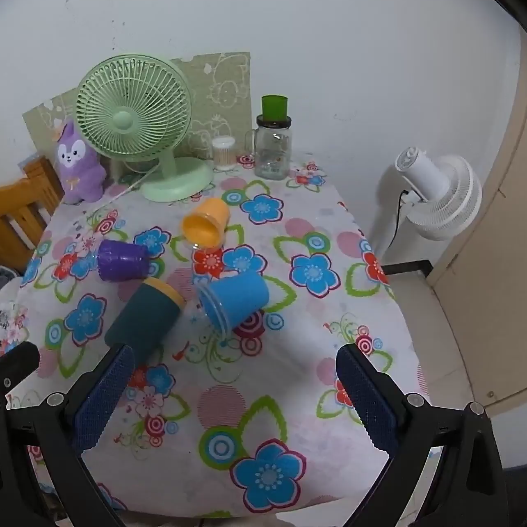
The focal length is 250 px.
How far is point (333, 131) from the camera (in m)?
0.583
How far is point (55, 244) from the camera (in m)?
0.473
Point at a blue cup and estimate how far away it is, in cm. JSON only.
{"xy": [228, 300], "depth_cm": 29.0}
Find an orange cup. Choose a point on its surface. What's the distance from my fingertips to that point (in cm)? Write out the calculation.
Where the fingertips would meet: at (236, 344), depth ≈ 12.9 cm
Orange cup: at (208, 217), depth ≈ 37.2 cm
Forward = object depth − fingertip depth = 37.2 − 12.9 = 24.3 cm
Right of the fingertips ≈ -4.1 cm
Down from the fingertips ≈ -12.3 cm
Total distance = √(forward² + right² + down²) = √(24.3² + (-4.1)² + (-12.3)²) = 27.5 cm
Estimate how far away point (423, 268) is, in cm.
121.5
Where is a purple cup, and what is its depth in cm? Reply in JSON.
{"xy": [121, 261], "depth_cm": 35.8}
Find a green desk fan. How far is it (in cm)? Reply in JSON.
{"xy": [133, 106], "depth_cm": 30.8}
